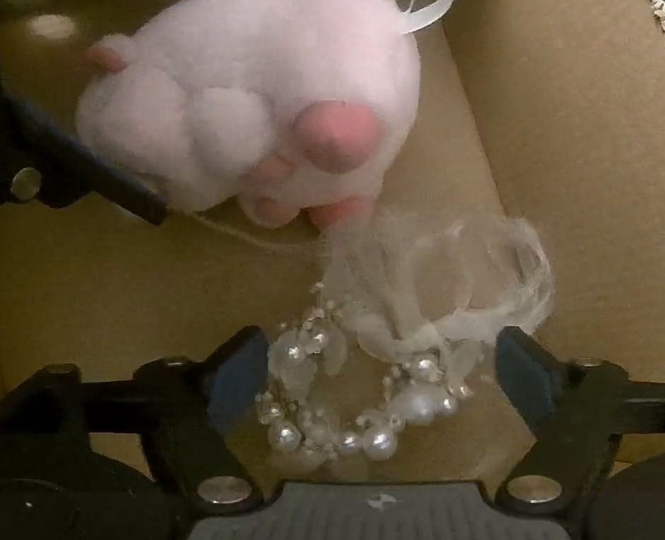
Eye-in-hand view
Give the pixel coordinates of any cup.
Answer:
not visible
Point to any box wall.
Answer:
(572, 95)
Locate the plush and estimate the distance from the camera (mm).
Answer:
(255, 95), 129 mm
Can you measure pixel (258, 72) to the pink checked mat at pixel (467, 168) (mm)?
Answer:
not found
